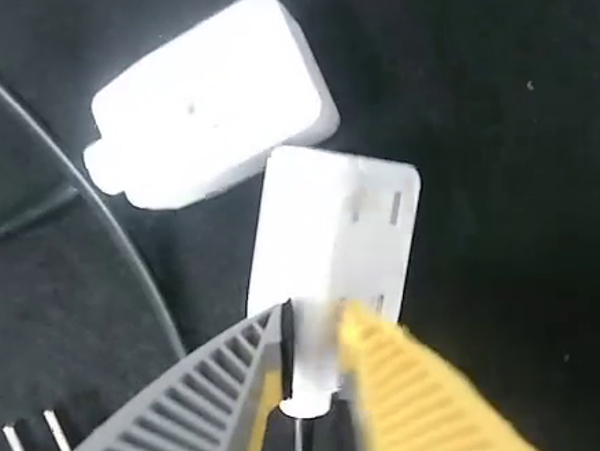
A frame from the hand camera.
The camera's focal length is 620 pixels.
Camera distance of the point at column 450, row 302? 13.0 cm
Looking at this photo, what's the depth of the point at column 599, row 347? 12.4 cm
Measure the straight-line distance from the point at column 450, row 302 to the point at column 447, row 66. 4.9 cm
